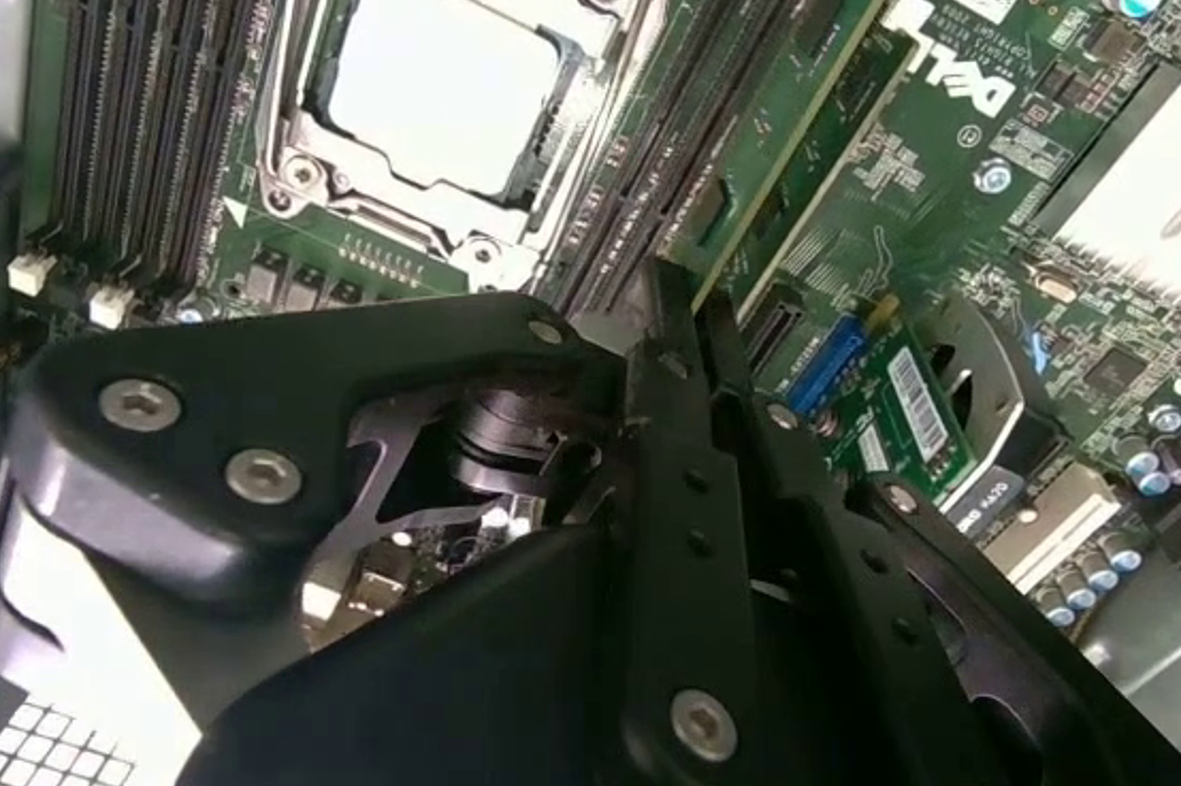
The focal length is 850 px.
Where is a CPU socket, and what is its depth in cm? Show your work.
Position in the image: (463, 43)
Edges: (277, 34), (620, 108)
Apparent size = sqrt((620 - 277)^2 + (108 - 34)^2) = 351 px
Physical size: about 7.7 cm
Distance from the camera = focal length * physical size / apparent size = 850 * 7.7 / 351 = 18.6 cm
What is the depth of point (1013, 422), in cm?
14.9
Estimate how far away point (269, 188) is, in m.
0.207
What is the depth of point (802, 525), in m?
0.103
